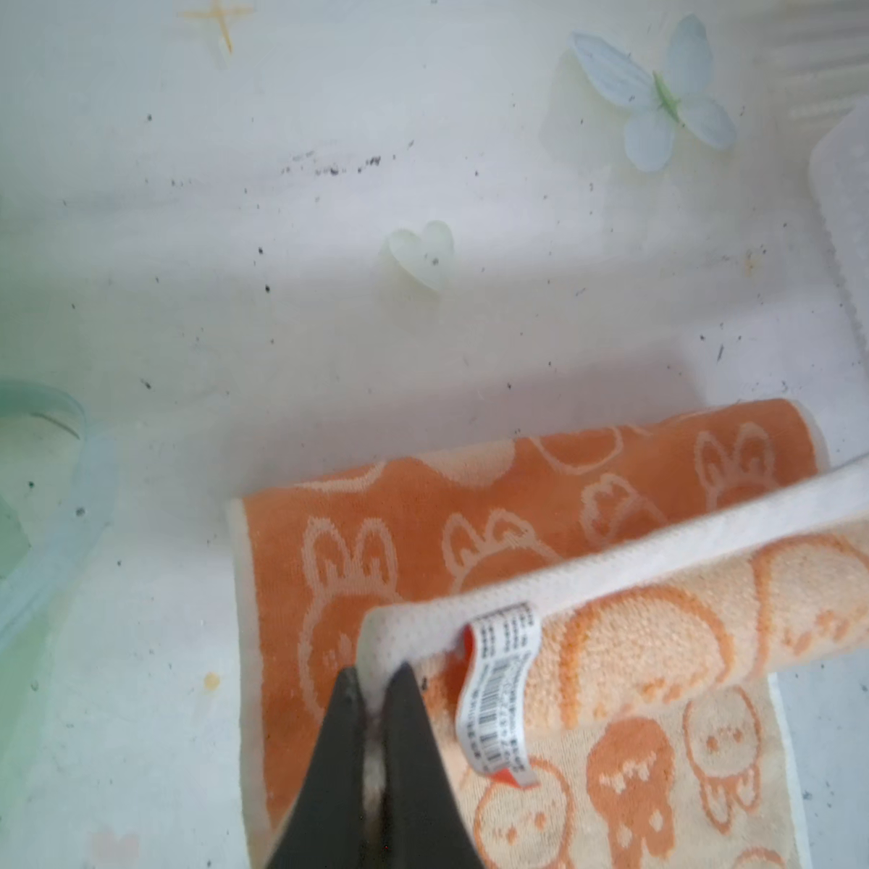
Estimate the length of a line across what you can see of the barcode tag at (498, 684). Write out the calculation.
Actual size ~ 3.5 cm
Edges: (494, 774), (502, 610)
Size in the image = sqrt((502 - 494)**2 + (774 - 610)**2) = 164 px
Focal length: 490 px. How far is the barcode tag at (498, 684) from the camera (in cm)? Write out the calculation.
Depth = focal length * actual size / size in the image = 490 * 3.5 / 164 = 10.5 cm
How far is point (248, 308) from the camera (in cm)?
20.9
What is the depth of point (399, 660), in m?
0.091
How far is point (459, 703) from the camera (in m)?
0.101
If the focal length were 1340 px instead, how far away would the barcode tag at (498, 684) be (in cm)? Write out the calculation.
Depth = focal length * actual size / size in the image = 1340 * 3.5 / 164 = 28.6 cm
